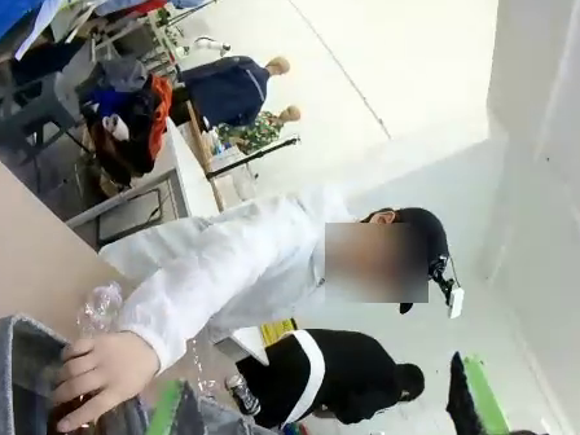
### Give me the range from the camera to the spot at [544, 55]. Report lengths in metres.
1.81m.

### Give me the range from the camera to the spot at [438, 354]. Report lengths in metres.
3.35m.

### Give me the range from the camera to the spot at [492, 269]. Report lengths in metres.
3.35m.

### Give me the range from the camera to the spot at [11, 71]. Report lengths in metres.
2.32m.

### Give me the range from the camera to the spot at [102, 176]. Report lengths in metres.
2.99m.

